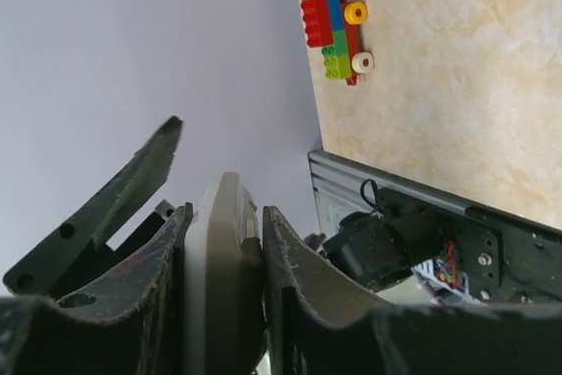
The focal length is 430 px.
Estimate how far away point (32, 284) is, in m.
0.21
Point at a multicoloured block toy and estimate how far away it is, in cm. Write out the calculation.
Position in the image: (333, 16)
Edges: (306, 37), (358, 29)
Span in the image = sqrt((358 - 306)^2 + (37 - 29)^2) = 53 px
Actual span ≈ 6.9 cm
Distance = focal length * actual span / span in the image = 430 * 6.9 / 53 = 56.0 cm
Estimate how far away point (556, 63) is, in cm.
35.5
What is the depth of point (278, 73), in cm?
77.3
